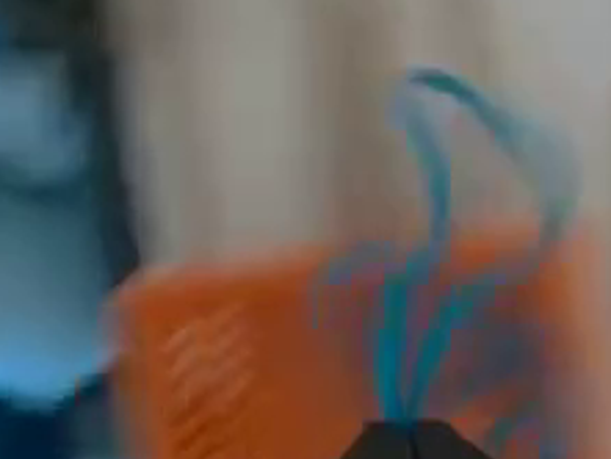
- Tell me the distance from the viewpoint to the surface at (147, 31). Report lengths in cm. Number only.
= 27.2
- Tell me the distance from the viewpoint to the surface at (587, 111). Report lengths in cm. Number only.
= 23.7
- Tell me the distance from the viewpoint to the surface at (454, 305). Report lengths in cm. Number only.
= 25.1
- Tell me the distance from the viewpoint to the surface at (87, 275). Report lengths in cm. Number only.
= 28.9
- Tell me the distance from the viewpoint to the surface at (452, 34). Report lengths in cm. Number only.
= 24.5
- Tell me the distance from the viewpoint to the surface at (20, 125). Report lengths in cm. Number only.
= 28.9
